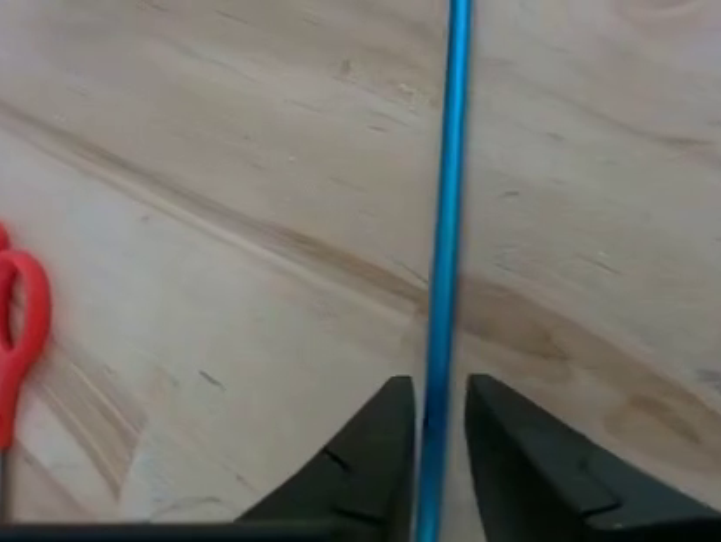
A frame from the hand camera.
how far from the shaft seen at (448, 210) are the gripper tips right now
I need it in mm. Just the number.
38
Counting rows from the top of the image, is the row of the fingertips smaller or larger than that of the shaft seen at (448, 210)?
larger
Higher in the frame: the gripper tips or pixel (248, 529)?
the gripper tips
